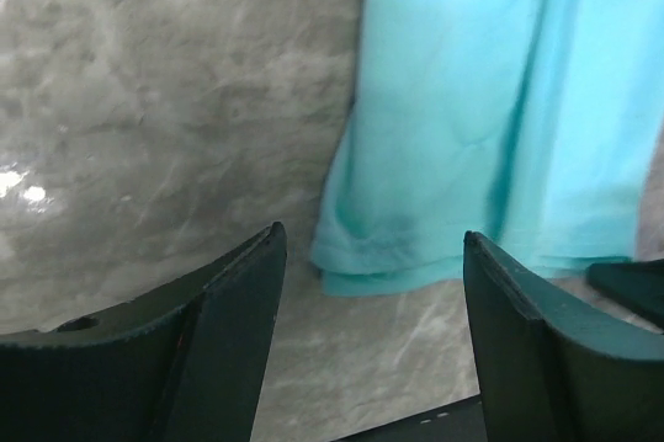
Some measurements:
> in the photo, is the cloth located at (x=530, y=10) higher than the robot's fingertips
Yes
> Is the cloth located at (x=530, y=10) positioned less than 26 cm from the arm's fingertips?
Yes
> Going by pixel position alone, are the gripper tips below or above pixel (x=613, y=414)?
Above
